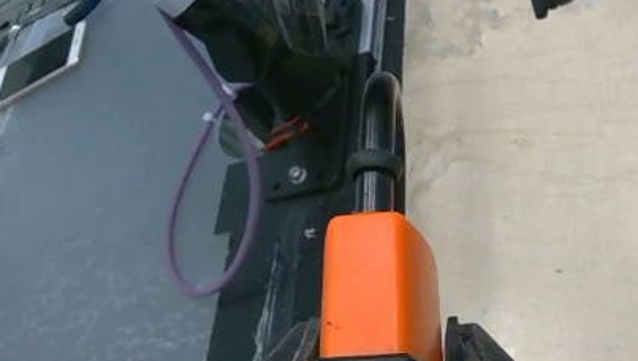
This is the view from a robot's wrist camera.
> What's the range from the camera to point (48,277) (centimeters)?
Roughly 66.6 centimeters from the viewpoint.
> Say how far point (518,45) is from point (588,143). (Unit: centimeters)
About 10.8 centimeters apart.
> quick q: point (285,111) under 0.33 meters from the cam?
No.
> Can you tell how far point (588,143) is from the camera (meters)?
Looks like 0.416 meters.
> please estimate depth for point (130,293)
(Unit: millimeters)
About 585 millimeters from the camera.
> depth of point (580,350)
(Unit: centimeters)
It's roughly 35.6 centimeters from the lens.
